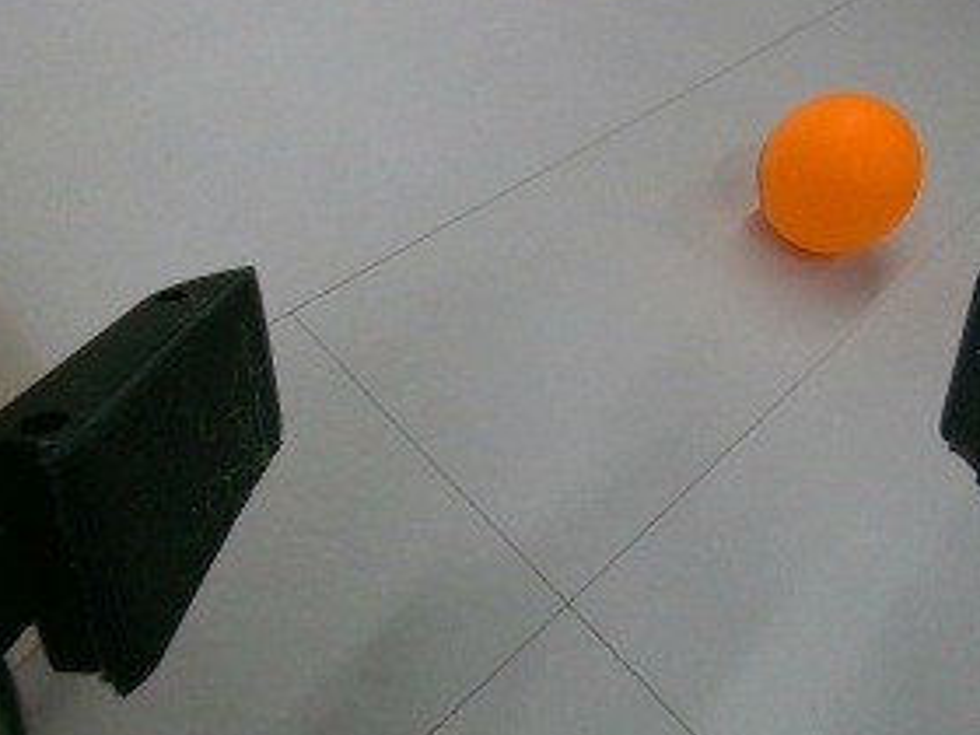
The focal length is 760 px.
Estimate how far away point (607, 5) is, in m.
0.273
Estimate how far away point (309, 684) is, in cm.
12.9
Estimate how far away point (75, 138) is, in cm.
20.2
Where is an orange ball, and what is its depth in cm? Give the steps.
Position in the image: (838, 159)
Edge pixels: (840, 92), (840, 253)
Size in the image = 253 - 92 = 161 px
Actual size: about 3.9 cm
Depth = focal length * actual size / size in the image = 760 * 3.9 / 161 = 18.4 cm
